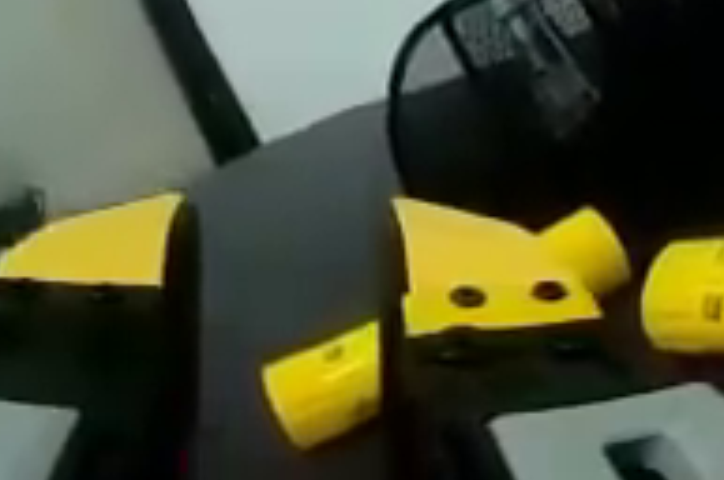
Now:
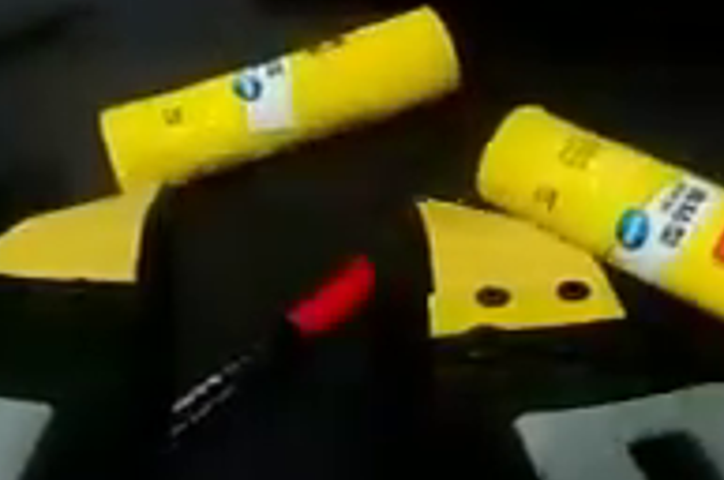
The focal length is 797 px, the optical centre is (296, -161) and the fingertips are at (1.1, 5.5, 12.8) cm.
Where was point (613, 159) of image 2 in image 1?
out of view
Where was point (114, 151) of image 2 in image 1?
[276, 400]
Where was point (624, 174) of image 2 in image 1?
out of view
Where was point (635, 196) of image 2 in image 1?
out of view
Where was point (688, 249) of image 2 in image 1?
out of view
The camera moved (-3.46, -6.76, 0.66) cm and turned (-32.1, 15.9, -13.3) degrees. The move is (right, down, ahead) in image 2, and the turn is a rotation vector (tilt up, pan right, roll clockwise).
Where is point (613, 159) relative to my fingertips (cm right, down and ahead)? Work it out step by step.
Same point in image 1: out of view, so can't triangulate
Estimated depth ≈ 17.8 cm
Right of the camera ≈ 8.0 cm
Down from the camera ≈ 8.1 cm
From the fingertips = (right, down, depth) − fingertips = (8.0, 8.1, 17.8) − (1.1, 5.5, 12.8) = (6.9, 2.6, 5.0) cm
Between the fingers? no
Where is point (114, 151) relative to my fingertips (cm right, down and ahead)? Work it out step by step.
Same point in image 1: (276, 400)
Lens distortion: too large to triangulate
Estimated depth ≈ 22.6 cm
Right of the camera ≈ -5.6 cm
Down from the camera ≈ 9.6 cm
From the fingertips = (right, down, depth) − fingertips = (-5.6, 9.6, 22.6) − (1.1, 5.5, 12.8) = (-6.7, 4.1, 9.8) cm
Between the fingers? no
